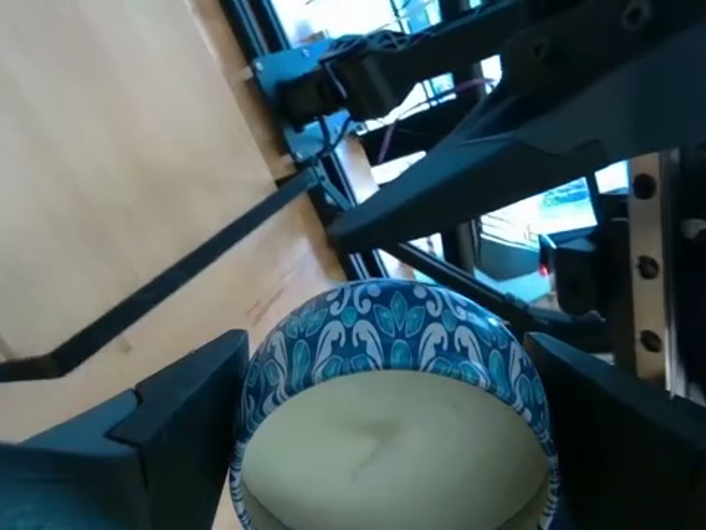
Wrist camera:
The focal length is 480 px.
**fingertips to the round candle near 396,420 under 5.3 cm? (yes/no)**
Yes.

